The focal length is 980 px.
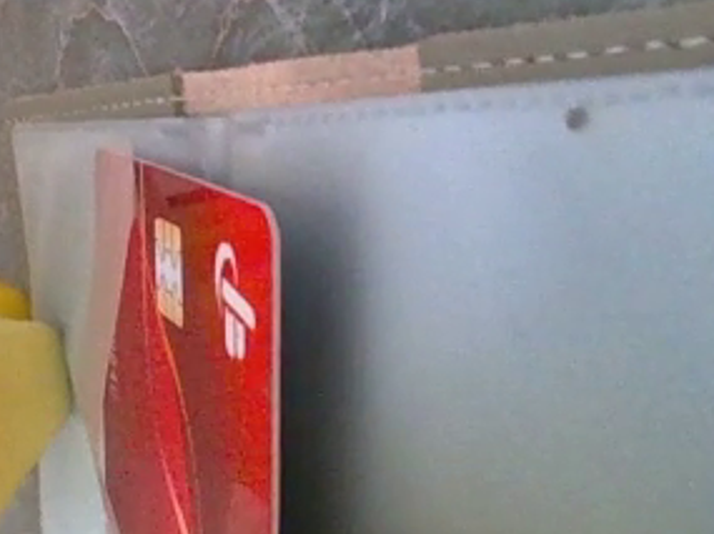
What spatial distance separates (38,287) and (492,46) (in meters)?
0.103

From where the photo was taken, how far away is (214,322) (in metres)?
0.097

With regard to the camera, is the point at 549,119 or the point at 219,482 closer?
the point at 549,119

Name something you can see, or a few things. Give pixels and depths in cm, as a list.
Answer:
- red card (194,374): 10.4 cm
- sleeves (517,402): 8.3 cm

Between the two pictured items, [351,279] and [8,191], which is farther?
[8,191]

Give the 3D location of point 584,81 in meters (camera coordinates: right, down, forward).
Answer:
(0.018, -0.015, 0.078)

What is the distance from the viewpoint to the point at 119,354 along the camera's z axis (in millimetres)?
129

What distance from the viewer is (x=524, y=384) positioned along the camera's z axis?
3.24 inches

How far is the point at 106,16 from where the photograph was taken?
13.3 cm

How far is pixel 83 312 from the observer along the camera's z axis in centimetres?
14.4

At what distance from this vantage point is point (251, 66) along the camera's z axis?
0.364 feet

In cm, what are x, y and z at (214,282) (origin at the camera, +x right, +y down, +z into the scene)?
(-1.4, 0.1, 9.6)

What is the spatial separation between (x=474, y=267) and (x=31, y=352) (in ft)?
0.262

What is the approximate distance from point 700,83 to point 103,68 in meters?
0.090

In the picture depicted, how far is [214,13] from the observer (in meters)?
0.115

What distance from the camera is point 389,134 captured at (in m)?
0.092

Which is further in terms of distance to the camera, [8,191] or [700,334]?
[8,191]
